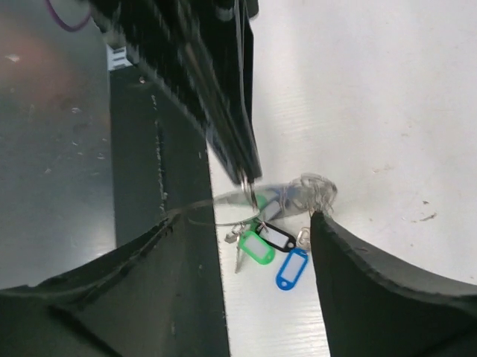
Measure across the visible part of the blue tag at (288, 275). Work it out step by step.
Physical size: about 4.8 cm
Edge pixels: (281, 289), (302, 250)
Size in pixels = sqrt((302 - 281)^2 + (289 - 250)^2) = 44 px
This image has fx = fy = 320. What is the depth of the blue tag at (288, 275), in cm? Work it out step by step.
Distance from the camera = focal length * physical size / size in pixels = 320 * 4.8 / 44 = 34.9 cm
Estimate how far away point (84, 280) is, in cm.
7.4
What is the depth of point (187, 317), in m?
0.361
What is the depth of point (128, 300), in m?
0.080
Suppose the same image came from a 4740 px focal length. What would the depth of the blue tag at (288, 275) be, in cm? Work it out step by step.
Distance from the camera = focal length * physical size / size in pixels = 4740 * 4.8 / 44 = 517.1 cm
